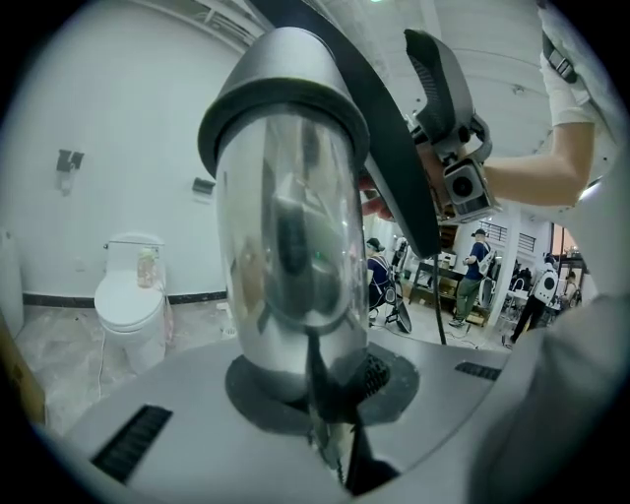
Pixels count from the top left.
Distance of the surface at x=398, y=319 from the lens?
(a) 1.5 meters
(b) 3.0 meters

(a) 1.5 meters

What's the camera depth reading for the surface at x=443, y=278?
(a) 5.5 meters
(b) 2.5 meters

(b) 2.5 meters

Camera-wise, the surface at x=218, y=287 or the surface at x=428, y=306, which is closer?
(a) the surface at x=428, y=306
(b) the surface at x=218, y=287

(b) the surface at x=218, y=287

Give me the range from the camera to the surface at x=216, y=275.
(a) 2.0 meters
(b) 1.3 meters
(c) 5.2 meters
(d) 3.2 meters

(b) 1.3 meters

From the camera, how far is the surface at x=446, y=240?
(a) 5.8 meters
(b) 3.4 meters

(b) 3.4 meters

How far are the surface at x=398, y=319 and the surface at x=218, y=287 from each other?
(a) 2.0 meters
(b) 2.9 meters

(a) 2.0 meters

What's the distance from my viewpoint to the surface at x=386, y=311?
(a) 2.0 meters
(b) 8.3 meters
(c) 4.1 meters
(d) 16.8 meters

(a) 2.0 meters

